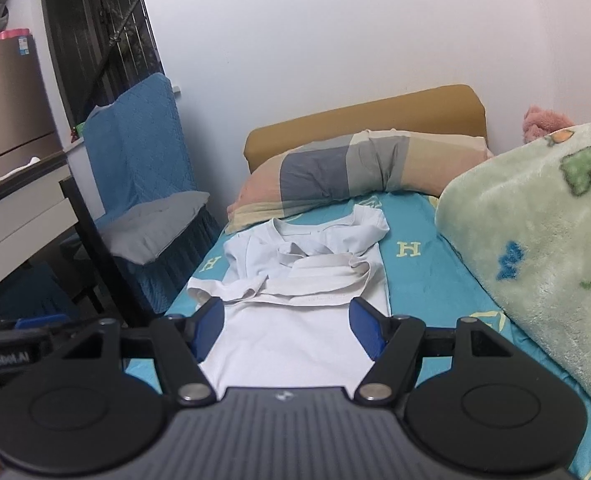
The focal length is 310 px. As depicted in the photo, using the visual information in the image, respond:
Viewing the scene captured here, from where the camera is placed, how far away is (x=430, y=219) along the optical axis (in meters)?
0.55

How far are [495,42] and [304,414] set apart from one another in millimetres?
1242

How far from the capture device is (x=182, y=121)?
122.6cm

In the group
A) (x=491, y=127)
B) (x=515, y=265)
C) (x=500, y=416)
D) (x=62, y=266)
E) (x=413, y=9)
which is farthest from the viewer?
(x=62, y=266)

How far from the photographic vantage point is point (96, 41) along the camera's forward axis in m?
1.18

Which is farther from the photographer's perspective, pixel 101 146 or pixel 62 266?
pixel 101 146

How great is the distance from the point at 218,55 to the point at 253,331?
112.2 centimetres

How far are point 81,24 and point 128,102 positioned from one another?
35.18 inches

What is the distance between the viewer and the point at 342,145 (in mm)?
756

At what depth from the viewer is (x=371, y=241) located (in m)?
0.51

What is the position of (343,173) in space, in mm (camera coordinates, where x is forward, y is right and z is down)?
(698, 112, -153)

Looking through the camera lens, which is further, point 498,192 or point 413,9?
point 413,9

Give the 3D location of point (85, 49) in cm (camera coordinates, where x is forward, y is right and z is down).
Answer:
(120.4, -120.6, -109.1)

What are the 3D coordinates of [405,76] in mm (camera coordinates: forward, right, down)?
(921, 393, -571)

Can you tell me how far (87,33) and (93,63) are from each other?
0.703 ft

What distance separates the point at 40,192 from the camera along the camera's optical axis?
561mm

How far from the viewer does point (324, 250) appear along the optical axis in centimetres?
47.8

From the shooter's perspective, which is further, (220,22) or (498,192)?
(220,22)

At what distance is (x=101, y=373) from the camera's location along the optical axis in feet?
0.18

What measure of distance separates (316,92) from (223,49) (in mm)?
423

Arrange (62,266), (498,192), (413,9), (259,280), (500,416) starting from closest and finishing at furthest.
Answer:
(500,416)
(498,192)
(259,280)
(413,9)
(62,266)

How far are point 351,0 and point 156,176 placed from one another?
3.298 ft

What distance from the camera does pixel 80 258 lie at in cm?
88.0
